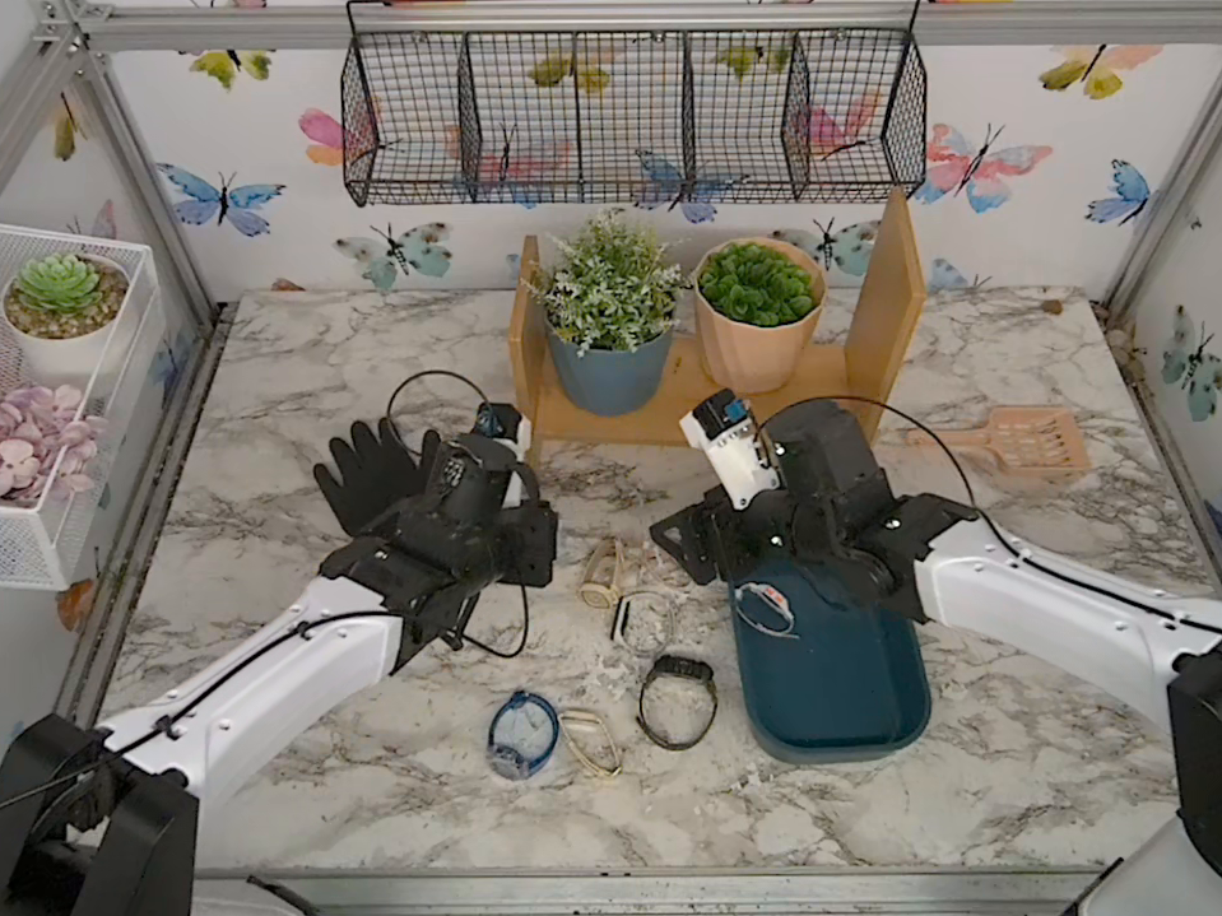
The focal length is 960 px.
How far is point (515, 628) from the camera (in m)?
0.951
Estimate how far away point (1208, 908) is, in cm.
54.2
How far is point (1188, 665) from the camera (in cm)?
47.4
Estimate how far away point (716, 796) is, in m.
0.853
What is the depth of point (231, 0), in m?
0.951
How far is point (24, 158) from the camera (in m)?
0.852
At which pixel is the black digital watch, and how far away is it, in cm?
(683, 664), 87.4 cm
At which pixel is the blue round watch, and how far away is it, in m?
(524, 728), 0.890 m
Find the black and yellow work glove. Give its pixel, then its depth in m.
(370, 478), 1.054 m
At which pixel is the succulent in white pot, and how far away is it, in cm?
(59, 311), 72.6 cm
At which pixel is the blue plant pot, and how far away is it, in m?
(616, 382), 1.044 m
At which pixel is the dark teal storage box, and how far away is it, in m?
(864, 694), 0.904 m
